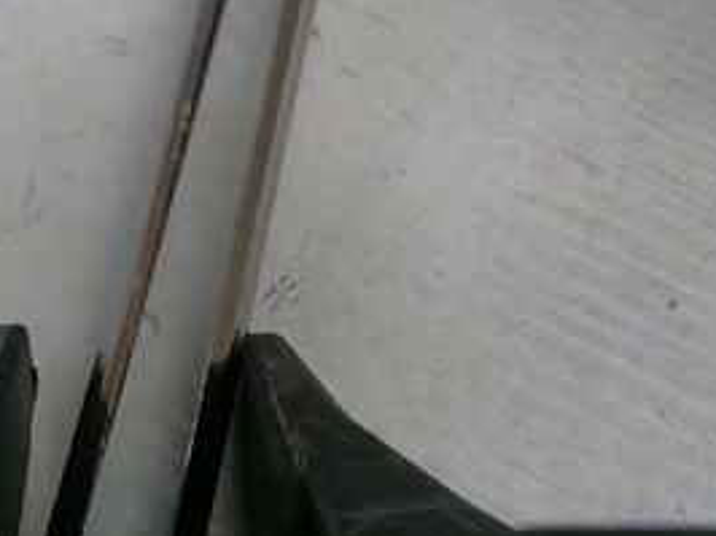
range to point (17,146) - 161 mm
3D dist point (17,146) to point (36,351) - 34 mm
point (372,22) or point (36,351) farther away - point (372,22)
